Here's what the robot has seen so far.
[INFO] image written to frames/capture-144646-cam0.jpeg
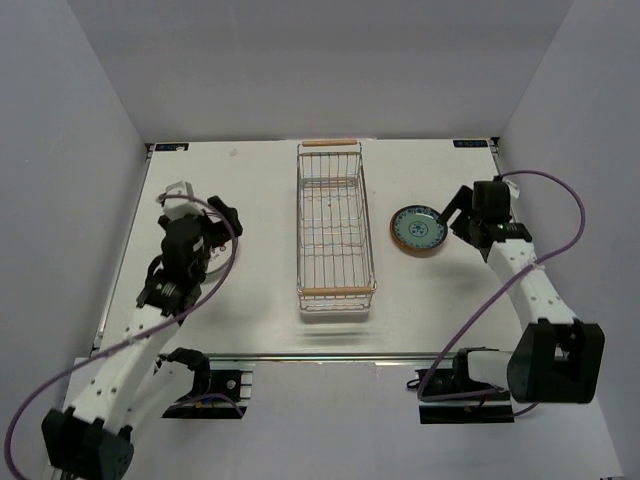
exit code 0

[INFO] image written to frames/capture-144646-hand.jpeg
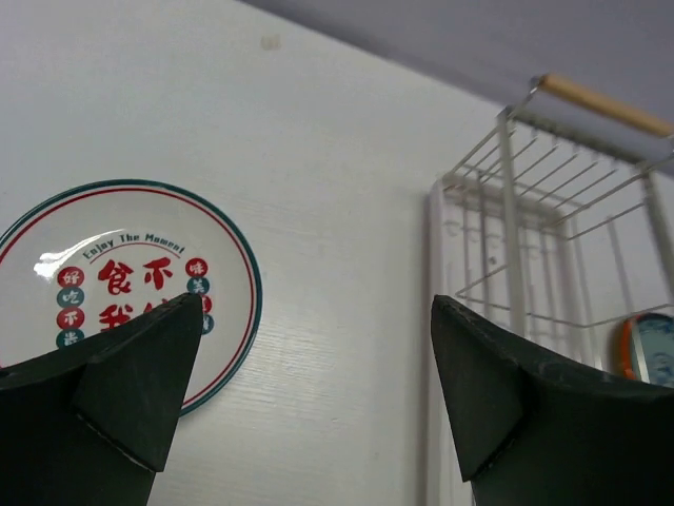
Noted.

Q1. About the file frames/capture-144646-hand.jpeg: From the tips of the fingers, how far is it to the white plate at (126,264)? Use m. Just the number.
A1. 0.250

